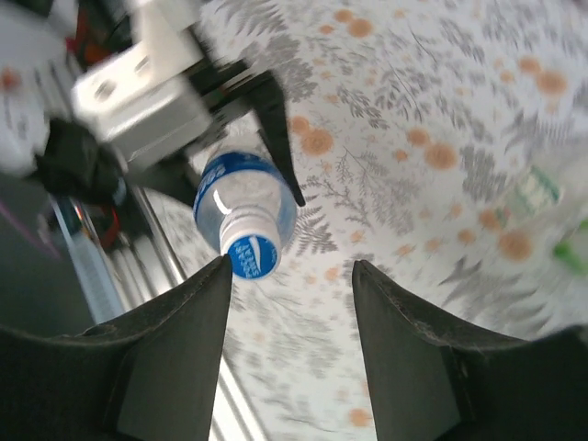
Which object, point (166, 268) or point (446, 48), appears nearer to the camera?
point (166, 268)

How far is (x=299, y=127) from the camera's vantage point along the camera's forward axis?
54.0 centimetres

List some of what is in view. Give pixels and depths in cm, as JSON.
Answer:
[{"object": "cap", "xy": [253, 254], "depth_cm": 17.5}]

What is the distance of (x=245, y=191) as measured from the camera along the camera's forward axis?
0.209 metres

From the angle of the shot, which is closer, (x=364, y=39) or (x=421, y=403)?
(x=421, y=403)

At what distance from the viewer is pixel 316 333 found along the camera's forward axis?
43.9 cm

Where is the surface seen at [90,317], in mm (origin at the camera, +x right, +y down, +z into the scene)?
(-278, 133, 485)

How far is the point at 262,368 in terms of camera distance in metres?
0.434

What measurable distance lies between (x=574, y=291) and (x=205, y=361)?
0.468 metres

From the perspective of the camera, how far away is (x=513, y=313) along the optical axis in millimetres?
416

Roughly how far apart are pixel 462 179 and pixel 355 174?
0.465ft

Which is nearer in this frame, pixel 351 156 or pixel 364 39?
pixel 351 156

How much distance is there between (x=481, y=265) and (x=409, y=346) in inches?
16.42

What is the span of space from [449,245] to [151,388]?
443 millimetres

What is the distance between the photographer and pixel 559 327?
0.404 meters

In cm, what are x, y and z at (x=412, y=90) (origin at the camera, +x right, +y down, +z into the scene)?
(17.4, -19.1, 53.4)

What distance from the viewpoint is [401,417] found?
8.2 cm

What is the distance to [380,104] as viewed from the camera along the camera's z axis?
1.751 feet
